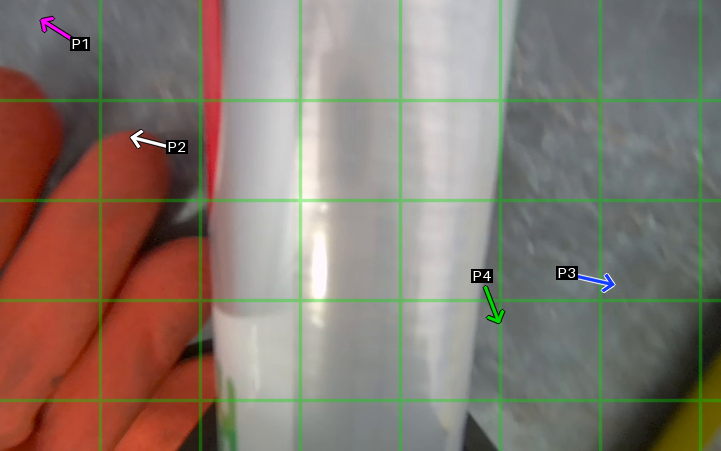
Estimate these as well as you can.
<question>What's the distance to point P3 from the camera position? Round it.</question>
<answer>Depth: 11 centimetres.</answer>
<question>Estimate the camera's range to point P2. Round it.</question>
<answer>The depth is 7 centimetres.</answer>
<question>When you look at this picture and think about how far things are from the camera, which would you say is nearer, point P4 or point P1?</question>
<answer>Should be point P1.</answer>
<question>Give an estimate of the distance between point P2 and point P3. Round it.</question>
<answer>Around 13 centimetres.</answer>
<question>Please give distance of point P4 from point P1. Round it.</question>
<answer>About 14 centimetres apart.</answer>
